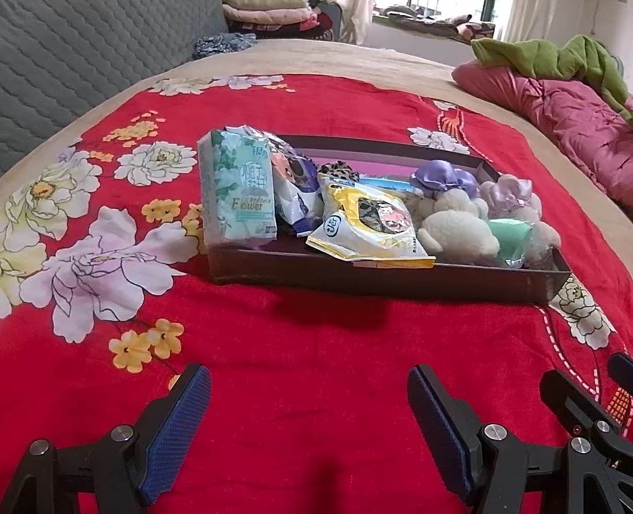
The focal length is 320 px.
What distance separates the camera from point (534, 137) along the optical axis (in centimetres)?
68.8

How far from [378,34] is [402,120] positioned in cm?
242.8

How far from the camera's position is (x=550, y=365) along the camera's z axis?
0.188m

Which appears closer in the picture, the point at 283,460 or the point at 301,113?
the point at 283,460

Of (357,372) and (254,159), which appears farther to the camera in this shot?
(254,159)

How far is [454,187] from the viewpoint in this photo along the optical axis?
9.36 inches

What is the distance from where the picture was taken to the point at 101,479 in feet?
0.157

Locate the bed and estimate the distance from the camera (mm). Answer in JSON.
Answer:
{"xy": [317, 342], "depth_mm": 194}

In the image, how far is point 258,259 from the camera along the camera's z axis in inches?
8.20

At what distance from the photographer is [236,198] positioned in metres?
0.196

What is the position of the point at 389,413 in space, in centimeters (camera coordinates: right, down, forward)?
(4.3, 8.9, 16.5)

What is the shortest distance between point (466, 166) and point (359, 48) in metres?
1.331

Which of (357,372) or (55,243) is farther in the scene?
(55,243)

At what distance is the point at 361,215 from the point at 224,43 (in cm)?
132.5

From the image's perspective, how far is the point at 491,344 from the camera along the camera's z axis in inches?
7.90

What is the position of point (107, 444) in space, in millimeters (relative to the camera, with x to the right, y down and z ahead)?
(-56, 48, 60)

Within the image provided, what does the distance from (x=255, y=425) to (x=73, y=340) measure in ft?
0.463

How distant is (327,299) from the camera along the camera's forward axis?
218 millimetres
